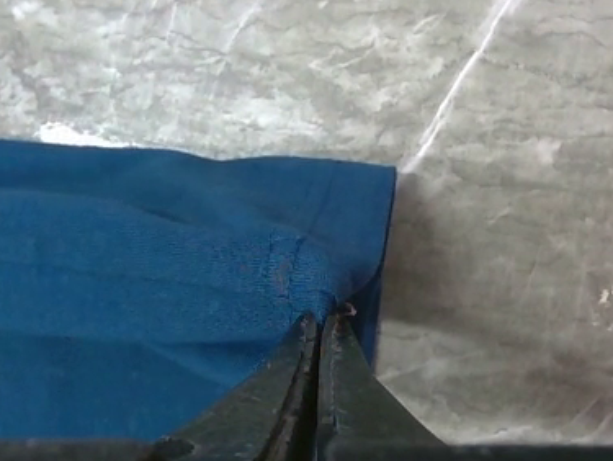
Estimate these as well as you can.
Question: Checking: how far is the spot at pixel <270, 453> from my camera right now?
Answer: 2.9 inches.

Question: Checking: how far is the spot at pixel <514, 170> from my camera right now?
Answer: 8.1 inches.

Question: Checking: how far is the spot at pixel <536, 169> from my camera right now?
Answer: 8.0 inches.

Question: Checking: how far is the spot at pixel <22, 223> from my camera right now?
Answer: 8.3 inches.

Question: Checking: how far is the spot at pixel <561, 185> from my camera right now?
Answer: 8.0 inches.

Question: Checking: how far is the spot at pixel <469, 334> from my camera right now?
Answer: 8.2 inches.

